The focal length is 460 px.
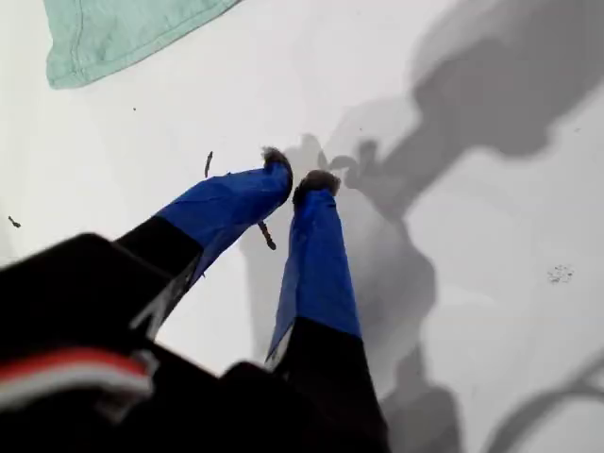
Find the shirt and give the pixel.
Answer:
(114,38)

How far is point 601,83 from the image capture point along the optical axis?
0.160m
